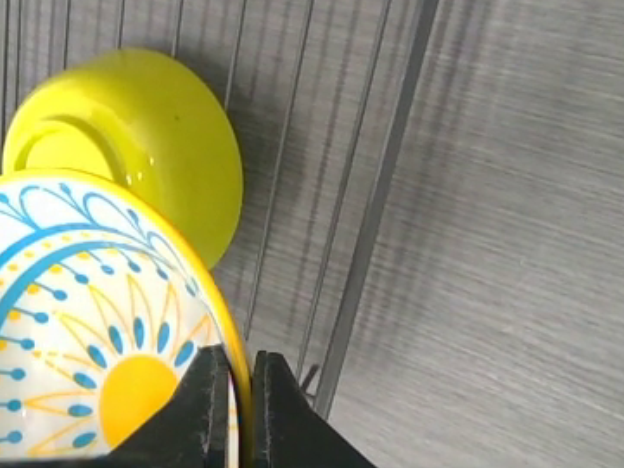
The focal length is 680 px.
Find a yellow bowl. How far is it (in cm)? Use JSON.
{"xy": [137, 149], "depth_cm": 25.9}
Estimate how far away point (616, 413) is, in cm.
26.8
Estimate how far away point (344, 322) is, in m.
0.312
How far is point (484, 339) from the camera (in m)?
0.285
